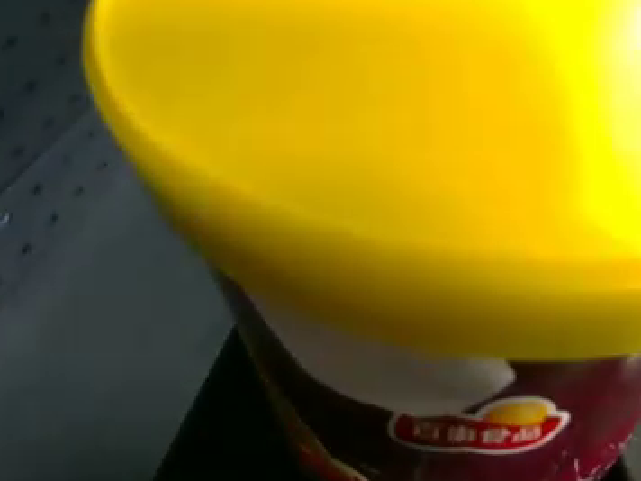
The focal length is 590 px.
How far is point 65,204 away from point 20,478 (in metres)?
0.16

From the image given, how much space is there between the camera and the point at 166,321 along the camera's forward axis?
0.33m

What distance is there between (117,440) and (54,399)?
4.3cm

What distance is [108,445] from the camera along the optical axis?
28.4 cm

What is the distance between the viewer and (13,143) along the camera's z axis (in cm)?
33.4

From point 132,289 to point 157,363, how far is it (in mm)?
54

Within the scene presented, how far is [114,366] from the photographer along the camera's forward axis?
1.030ft

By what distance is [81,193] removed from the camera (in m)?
0.39

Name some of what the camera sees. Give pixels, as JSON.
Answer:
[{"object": "yellow lid", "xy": [508, 137]}]

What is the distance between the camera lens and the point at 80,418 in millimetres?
295

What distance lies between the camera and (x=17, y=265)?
1.155 feet

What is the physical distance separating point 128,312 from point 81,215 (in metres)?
0.09

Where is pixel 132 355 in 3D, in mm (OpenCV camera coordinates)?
(-97, 61, 317)

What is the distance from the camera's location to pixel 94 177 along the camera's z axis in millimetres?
394

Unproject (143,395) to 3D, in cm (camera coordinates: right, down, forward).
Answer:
(-8.7, 7.8, 30.1)
